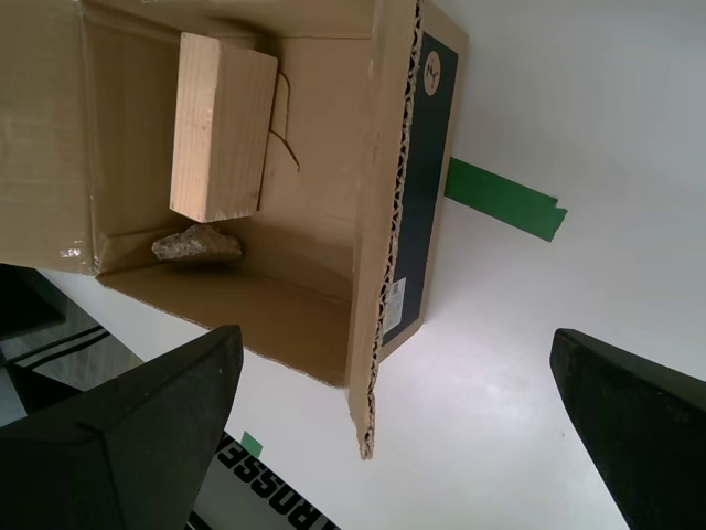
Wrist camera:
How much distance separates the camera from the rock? 34.4 centimetres
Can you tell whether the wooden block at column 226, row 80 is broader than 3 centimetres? yep
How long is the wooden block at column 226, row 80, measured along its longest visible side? 11.9 centimetres
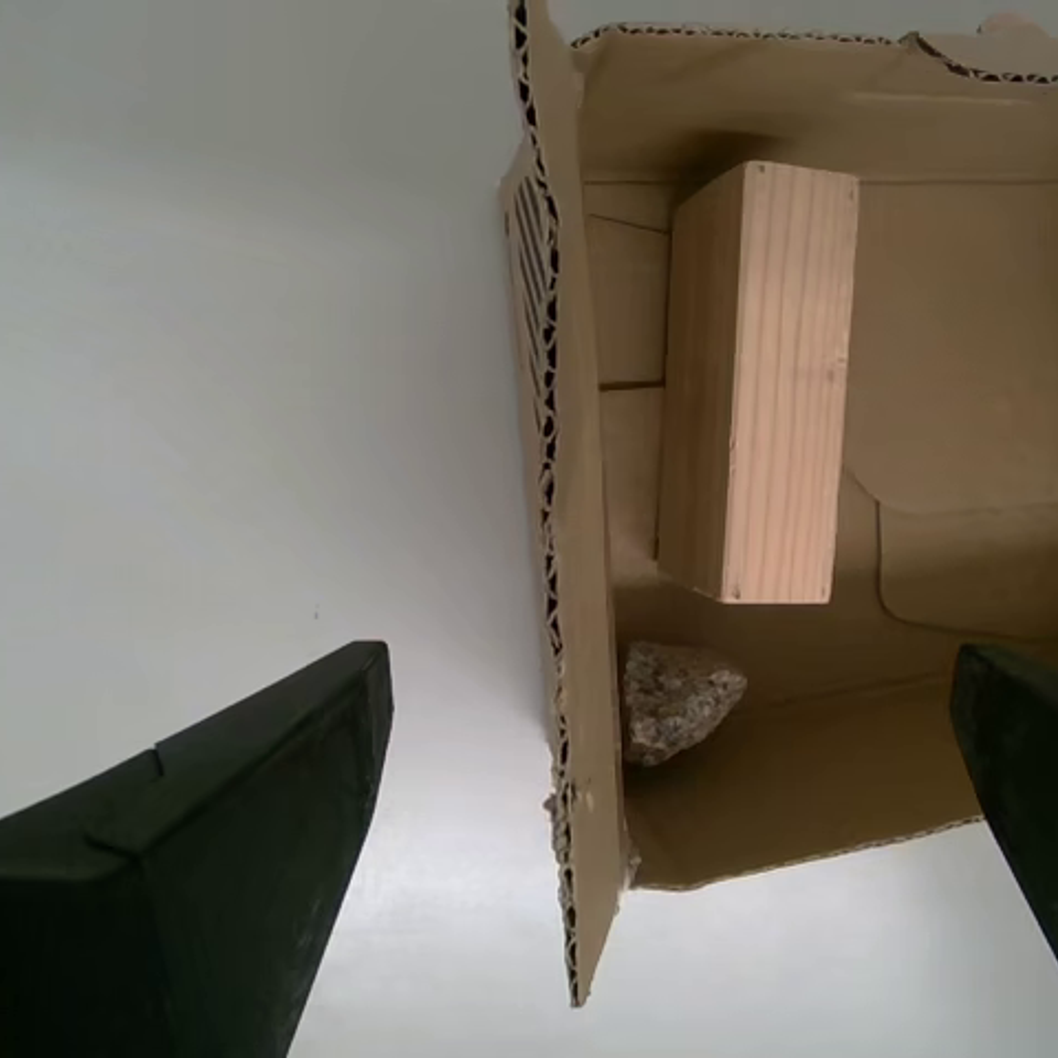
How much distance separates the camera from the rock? 27.0 centimetres
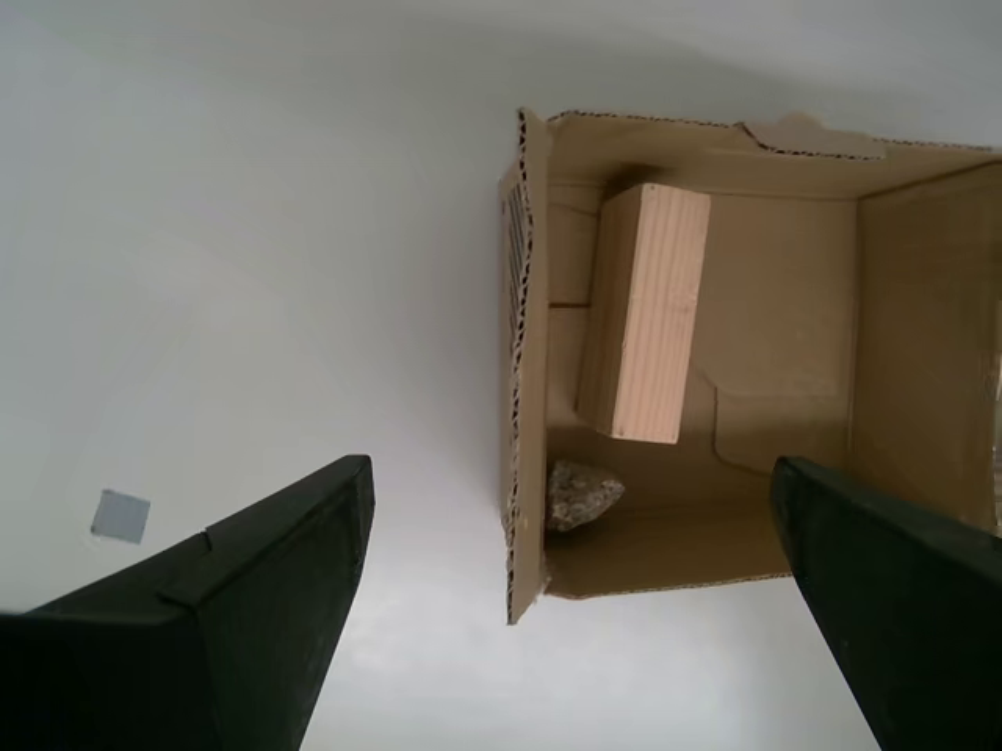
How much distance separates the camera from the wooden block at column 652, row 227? 29.4 centimetres
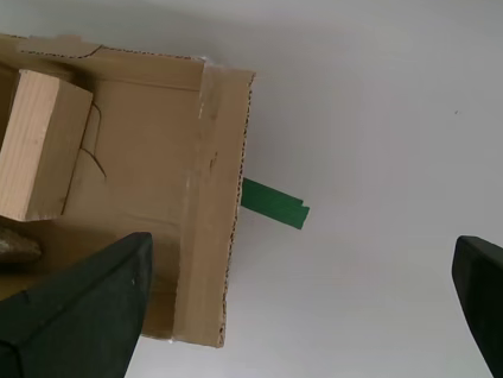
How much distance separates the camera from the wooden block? 38.0 centimetres
